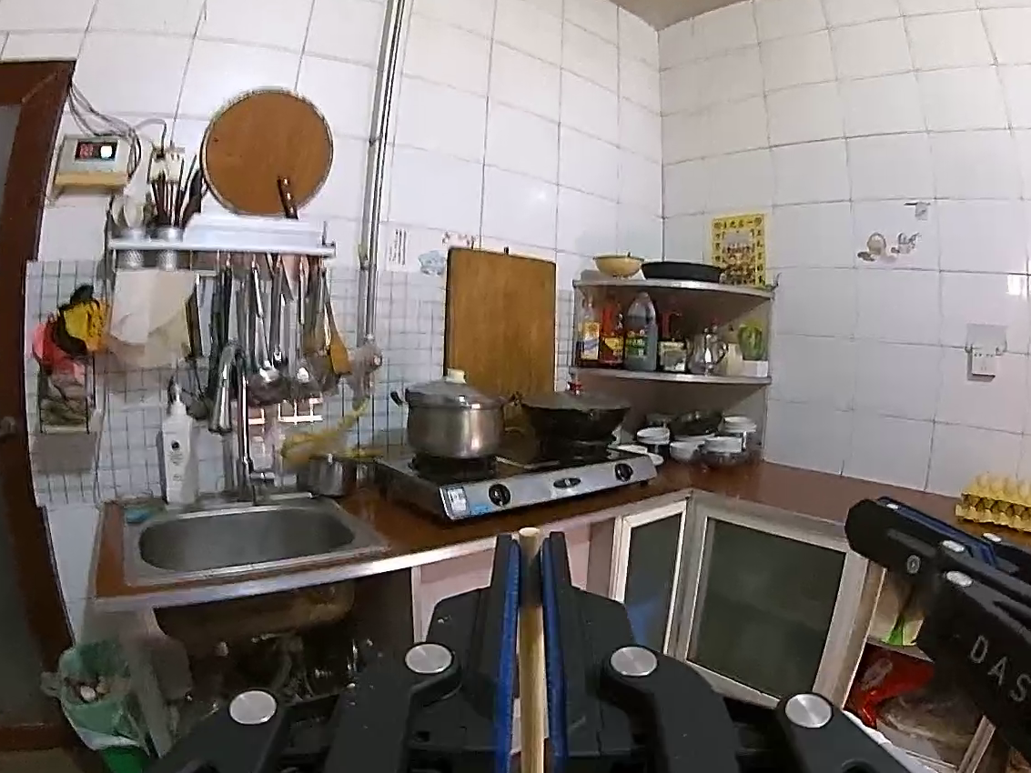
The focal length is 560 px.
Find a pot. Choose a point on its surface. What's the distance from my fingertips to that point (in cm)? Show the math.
Where the fingertips would meet: at (527, 560), depth ≈ 13.1 cm
Pot: at (455, 419), depth ≈ 128.3 cm
Ahead = object depth − fingertip depth = 128.3 − 13.1 = 115.2 cm
Right of the fingertips ≈ -16.7 cm
Down from the fingertips ≈ -2.1 cm
Straight-line distance = √(ahead² + right² + down²) = √(115.2² + (-16.7)² + (-2.1)²) = 116.4 cm
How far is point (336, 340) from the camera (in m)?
1.395
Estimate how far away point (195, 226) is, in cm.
112.5
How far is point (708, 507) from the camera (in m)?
1.551
